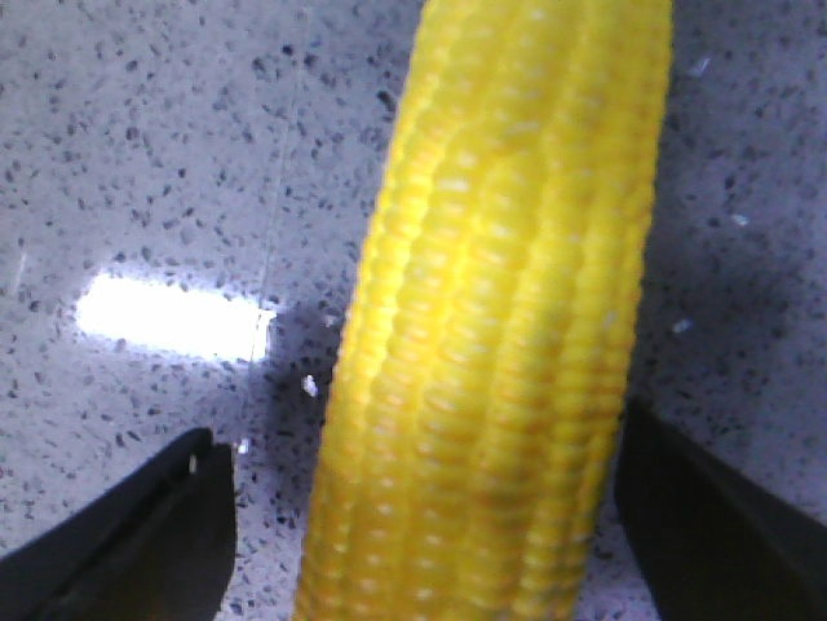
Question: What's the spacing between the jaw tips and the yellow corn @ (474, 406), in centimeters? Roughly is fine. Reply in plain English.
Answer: The distance from the fingertips to the yellow corn @ (474, 406) is 3 centimeters.

